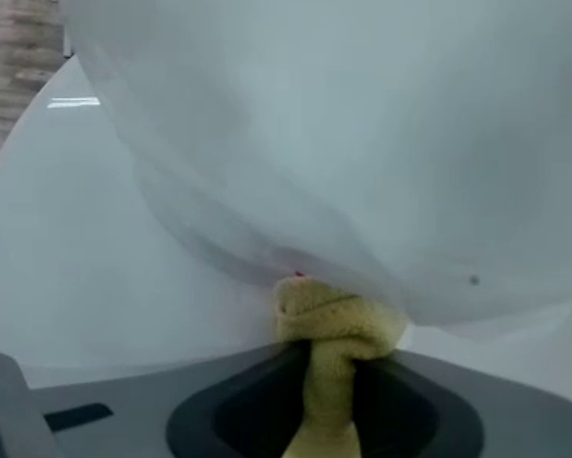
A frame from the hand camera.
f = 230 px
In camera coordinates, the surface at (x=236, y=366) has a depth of 0.079 meters.
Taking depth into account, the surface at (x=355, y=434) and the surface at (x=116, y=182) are 0.152 meters apart.
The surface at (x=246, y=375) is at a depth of 0.072 meters.
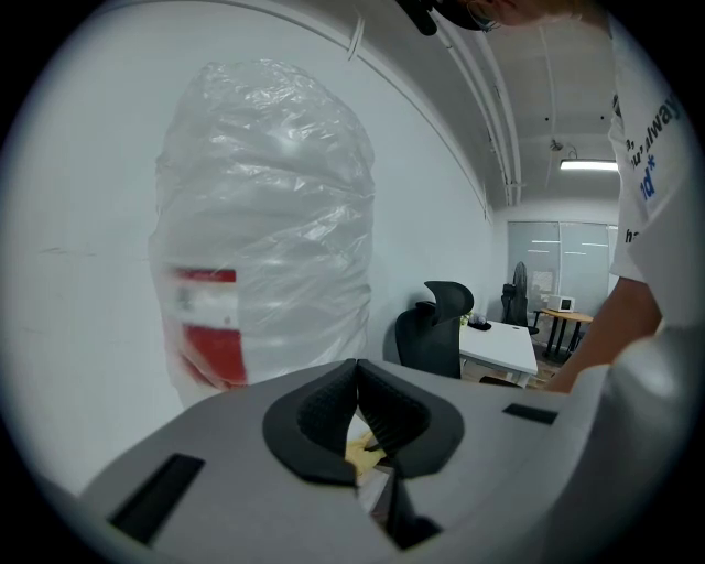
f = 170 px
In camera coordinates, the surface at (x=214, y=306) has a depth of 0.090 meters.
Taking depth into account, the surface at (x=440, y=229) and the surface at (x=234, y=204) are 0.948 meters apart.
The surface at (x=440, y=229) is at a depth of 0.820 meters.
